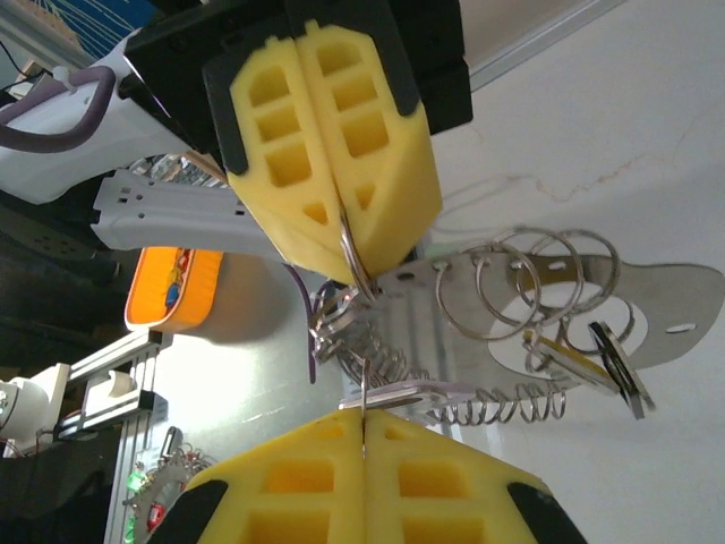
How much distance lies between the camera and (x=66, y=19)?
508mm

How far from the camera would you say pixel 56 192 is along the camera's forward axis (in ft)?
1.096

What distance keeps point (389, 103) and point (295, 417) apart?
0.482 m

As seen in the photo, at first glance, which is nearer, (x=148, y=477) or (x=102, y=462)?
(x=148, y=477)

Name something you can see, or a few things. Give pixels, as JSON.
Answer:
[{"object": "brassy key", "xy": [562, 354]}, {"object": "split rings", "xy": [531, 266]}, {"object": "flat metal tag", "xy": [681, 300]}]

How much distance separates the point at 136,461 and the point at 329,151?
2.423ft

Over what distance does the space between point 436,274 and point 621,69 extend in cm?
47.4

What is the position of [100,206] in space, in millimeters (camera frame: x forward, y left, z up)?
(381, 224, 56)

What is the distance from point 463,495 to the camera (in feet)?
0.221

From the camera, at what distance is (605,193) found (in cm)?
41.6

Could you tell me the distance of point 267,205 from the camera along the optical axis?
0.104 metres

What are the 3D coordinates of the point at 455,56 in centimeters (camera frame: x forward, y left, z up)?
(15.1, -3.3, 7.3)

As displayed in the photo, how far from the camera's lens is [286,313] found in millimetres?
606

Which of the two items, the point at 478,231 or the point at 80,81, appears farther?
the point at 478,231

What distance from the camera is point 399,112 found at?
0.338 ft

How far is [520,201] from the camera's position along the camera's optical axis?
18.28 inches

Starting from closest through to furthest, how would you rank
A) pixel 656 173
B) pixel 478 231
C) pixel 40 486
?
pixel 656 173, pixel 478 231, pixel 40 486

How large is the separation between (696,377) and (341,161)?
0.351 meters
